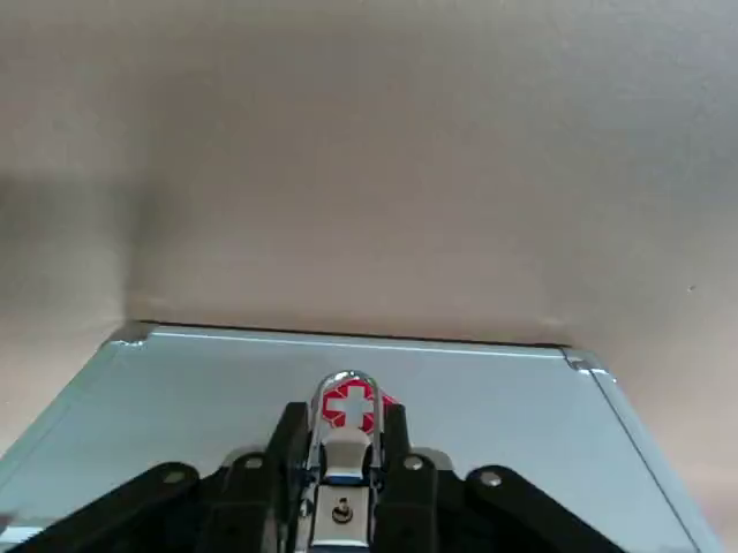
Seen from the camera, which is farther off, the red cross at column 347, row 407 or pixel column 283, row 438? the red cross at column 347, row 407
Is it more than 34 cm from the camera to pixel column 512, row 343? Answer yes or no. no
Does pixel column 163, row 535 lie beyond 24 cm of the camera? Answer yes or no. no
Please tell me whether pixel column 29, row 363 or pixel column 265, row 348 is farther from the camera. pixel column 29, row 363
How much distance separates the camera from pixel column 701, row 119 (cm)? about 17.6 cm
